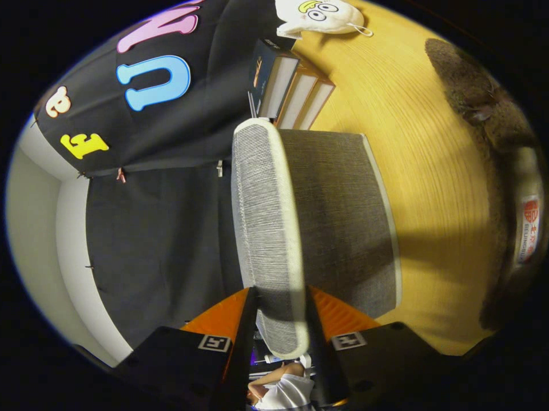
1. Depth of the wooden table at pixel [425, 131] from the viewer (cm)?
Depth: 14 cm.
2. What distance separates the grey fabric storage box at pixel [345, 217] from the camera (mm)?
That's 184 mm.
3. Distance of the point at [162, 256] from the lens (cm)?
Approximately 96 cm.
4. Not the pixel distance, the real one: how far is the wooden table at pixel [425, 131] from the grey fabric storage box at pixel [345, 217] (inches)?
Around 6 in.
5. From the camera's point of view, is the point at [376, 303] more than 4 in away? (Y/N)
Y
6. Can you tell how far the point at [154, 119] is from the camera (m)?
Estimated at 0.70 m.
